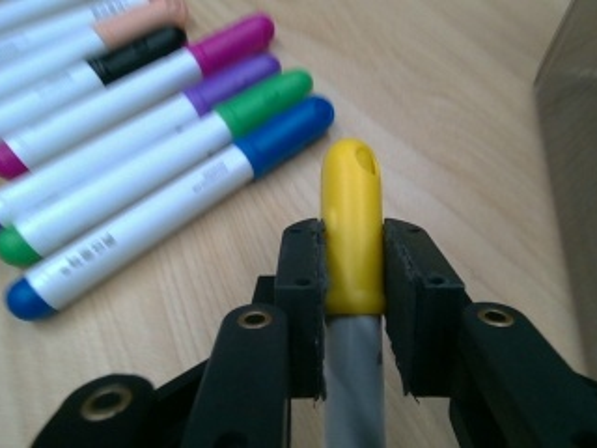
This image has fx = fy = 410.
**Out of the spot at column 83, row 350 and the spot at column 478, row 366, which is closer in?**
the spot at column 478, row 366

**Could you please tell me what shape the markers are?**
Long cylinders with rounded ends

**Of the spot at column 53, row 409 and the yellow marker located at column 351, row 224, which has the smaller depth?**
the yellow marker located at column 351, row 224

**Which of the spot at column 428, row 86 and the spot at column 331, row 284 is the camera farther from?**
the spot at column 428, row 86

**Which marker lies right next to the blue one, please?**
The marker with the green cap lies right next to the blue one.

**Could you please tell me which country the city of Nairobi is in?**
Kenya

**In the actual world, the yellow marker located at column 351, row 224 is how far from the spot at column 478, row 366?**
47 mm

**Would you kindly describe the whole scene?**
A black gripper is holding a marker by its yellow cap above a light wooden surface. On the left, several white-bodied markers with caps in different colors lie side by side. Part of a grayish object is visible along the right edge.

